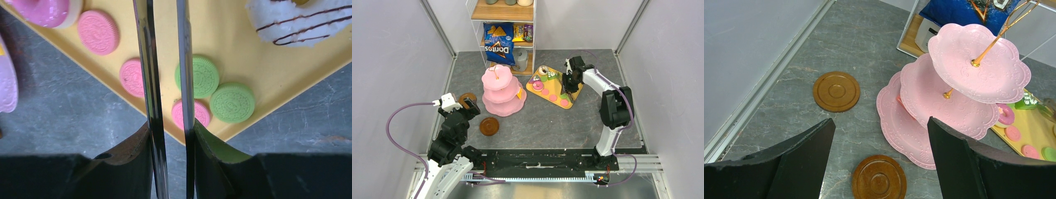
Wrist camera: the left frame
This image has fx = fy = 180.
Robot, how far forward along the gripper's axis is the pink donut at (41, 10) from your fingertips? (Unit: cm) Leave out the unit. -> 8.1
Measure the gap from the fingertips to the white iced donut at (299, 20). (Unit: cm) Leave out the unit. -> 11.2
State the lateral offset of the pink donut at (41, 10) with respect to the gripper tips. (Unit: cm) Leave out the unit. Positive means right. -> -11.5
